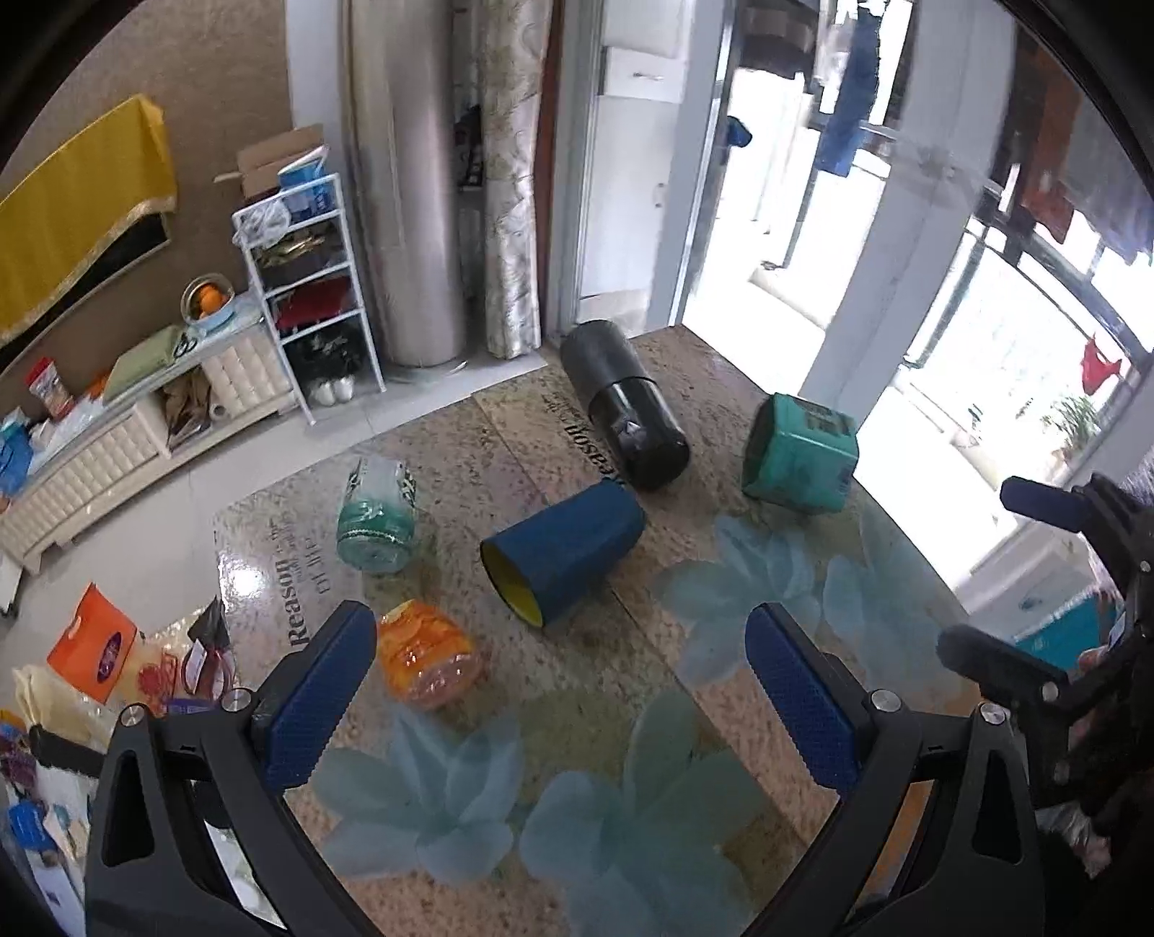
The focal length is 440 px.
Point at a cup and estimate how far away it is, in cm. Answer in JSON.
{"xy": [550, 558], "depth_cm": 28.9}
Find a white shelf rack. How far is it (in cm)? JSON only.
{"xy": [338, 216], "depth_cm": 100.2}
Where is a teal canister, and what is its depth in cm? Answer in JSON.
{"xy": [799, 463], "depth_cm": 34.6}
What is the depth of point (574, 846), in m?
0.23
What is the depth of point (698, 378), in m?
0.53
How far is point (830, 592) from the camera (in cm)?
35.6
